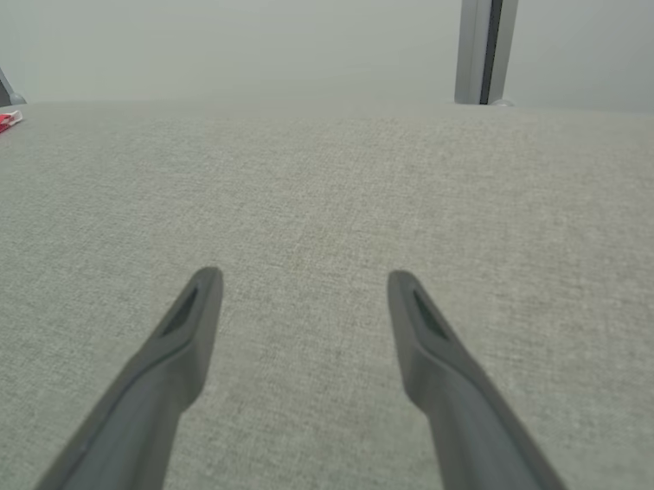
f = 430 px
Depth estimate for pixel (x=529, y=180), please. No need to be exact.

around 22 cm

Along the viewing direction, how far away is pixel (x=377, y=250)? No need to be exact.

around 19 cm

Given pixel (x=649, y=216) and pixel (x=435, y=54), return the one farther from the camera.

pixel (x=435, y=54)

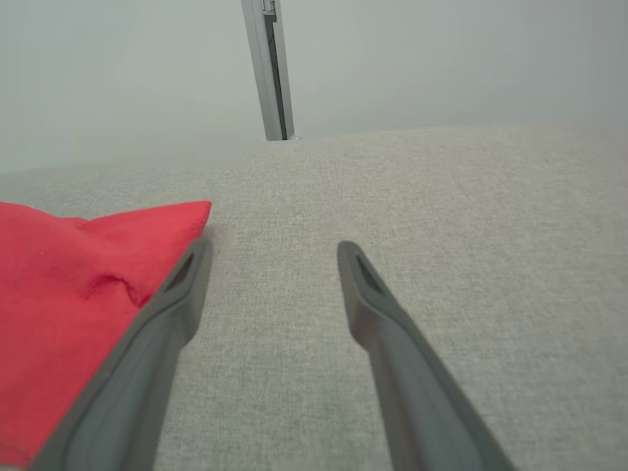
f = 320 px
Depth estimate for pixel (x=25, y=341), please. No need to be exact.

around 15 cm

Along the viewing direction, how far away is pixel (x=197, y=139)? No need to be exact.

around 70 cm

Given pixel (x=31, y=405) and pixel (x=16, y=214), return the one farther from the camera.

pixel (x=16, y=214)

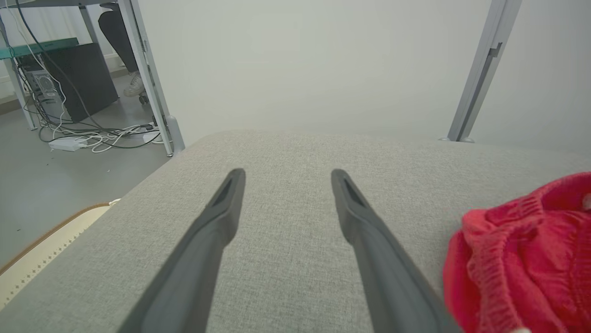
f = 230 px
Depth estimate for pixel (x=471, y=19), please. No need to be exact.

around 51 cm

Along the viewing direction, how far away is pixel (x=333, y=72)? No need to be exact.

around 64 cm

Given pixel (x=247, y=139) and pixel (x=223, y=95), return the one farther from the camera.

pixel (x=223, y=95)

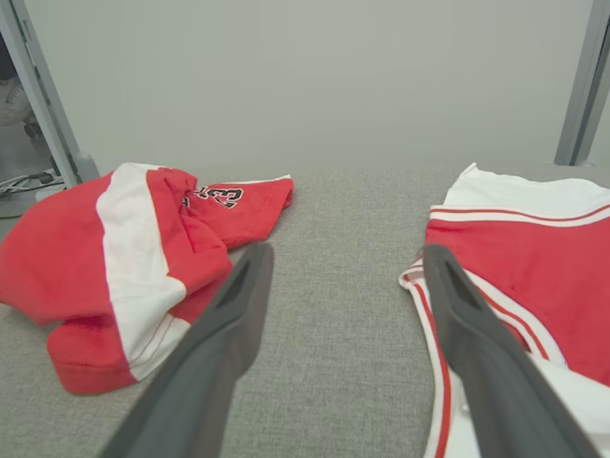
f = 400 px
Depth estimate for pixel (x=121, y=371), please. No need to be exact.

around 21 cm

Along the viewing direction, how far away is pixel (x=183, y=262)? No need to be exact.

around 26 cm

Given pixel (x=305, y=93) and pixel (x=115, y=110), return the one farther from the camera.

pixel (x=115, y=110)

